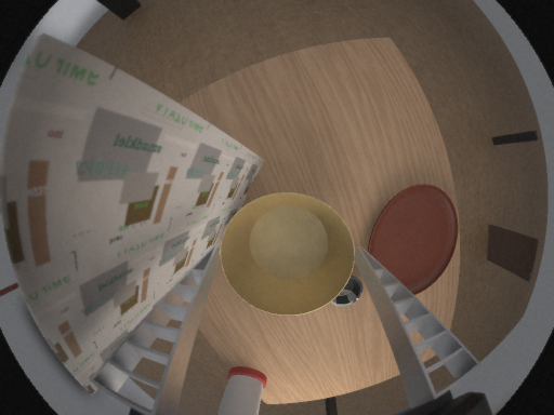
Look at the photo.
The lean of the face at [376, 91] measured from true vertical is 90 deg.
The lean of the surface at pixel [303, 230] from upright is 90 deg.
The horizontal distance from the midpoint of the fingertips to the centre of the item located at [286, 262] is 35 mm.
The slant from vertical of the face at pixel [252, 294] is 14 deg.
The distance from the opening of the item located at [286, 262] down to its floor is 57 mm.
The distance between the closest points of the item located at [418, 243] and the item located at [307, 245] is 42 mm.
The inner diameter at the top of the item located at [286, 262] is 145 mm.
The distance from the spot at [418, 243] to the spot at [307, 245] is 175 mm.
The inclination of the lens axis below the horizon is 81 deg.
